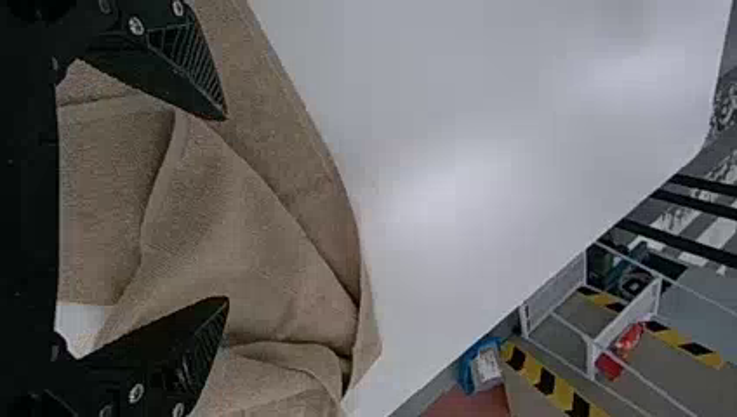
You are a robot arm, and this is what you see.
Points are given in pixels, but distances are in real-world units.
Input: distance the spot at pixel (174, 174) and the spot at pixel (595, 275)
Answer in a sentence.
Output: I get 2730 millimeters.
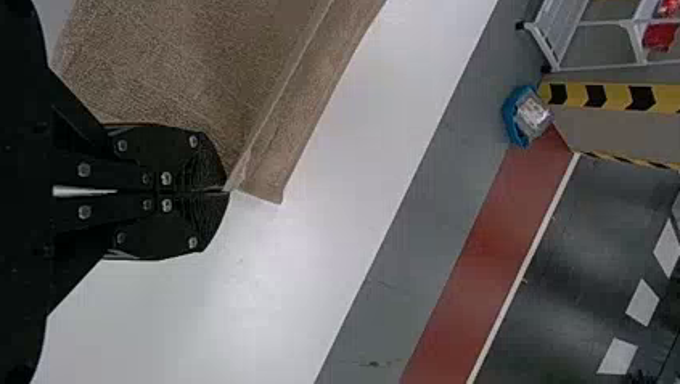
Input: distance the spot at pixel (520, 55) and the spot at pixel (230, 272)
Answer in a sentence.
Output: I get 2018 millimeters.
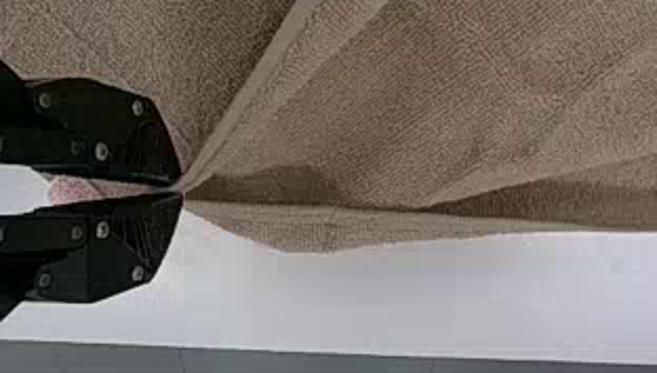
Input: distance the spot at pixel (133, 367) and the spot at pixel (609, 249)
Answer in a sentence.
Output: I get 1613 millimeters.
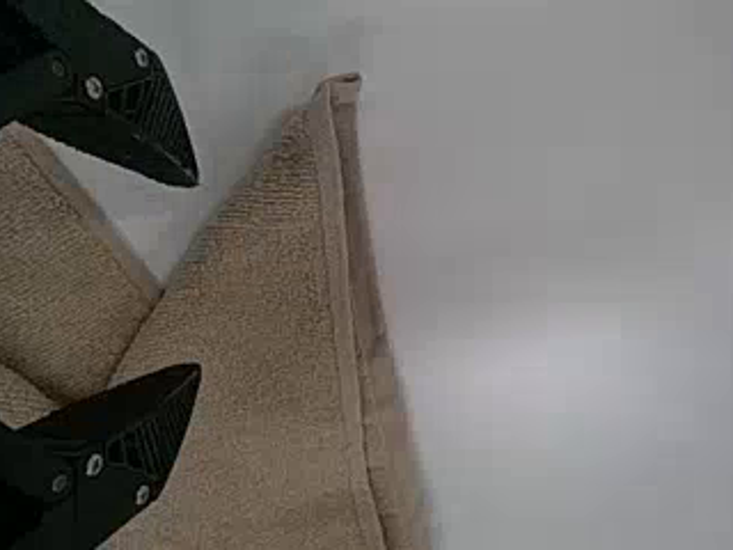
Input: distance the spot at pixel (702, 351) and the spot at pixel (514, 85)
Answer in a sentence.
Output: I get 232 millimeters.
